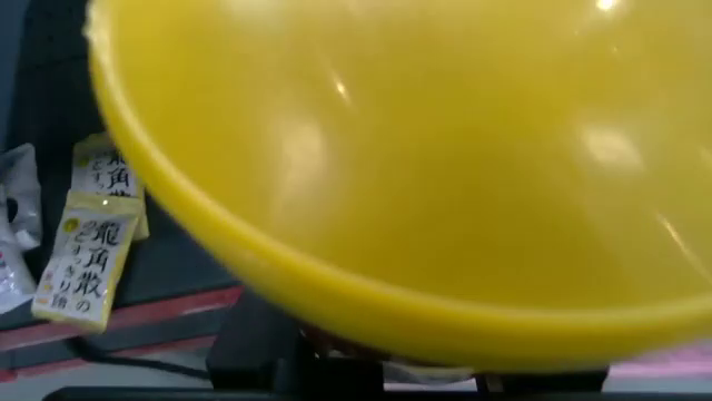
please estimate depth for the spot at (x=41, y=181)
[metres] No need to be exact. 0.61 metres or so.
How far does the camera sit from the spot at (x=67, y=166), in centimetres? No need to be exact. It's roughly 61 centimetres from the lens.
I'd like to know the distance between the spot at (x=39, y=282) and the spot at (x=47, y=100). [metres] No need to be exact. approx 0.28 metres
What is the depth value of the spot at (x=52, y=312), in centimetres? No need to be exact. I'd say 52 centimetres.
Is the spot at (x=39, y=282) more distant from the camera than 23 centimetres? yes
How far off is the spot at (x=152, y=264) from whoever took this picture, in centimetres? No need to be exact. 54 centimetres or so.
